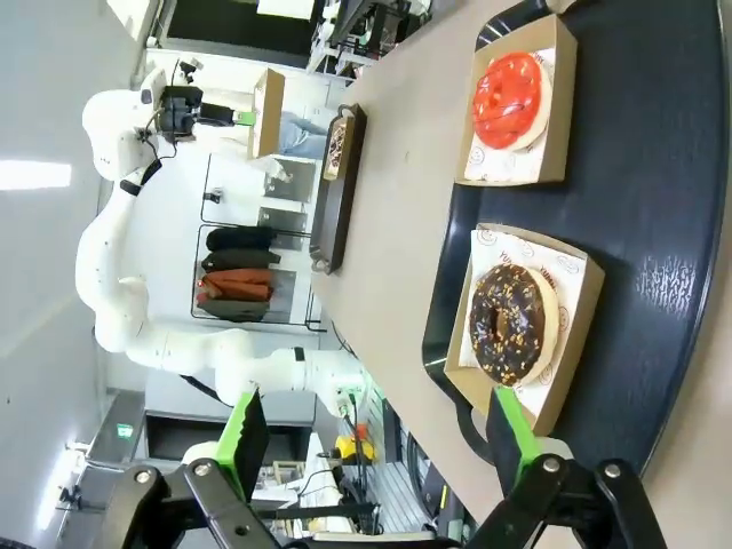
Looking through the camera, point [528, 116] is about 0.3 m away.
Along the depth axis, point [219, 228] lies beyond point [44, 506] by 1.8 m.
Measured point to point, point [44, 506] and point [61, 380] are 1.1 m apart.
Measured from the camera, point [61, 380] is 2.7 m away.
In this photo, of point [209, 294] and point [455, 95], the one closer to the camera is point [455, 95].
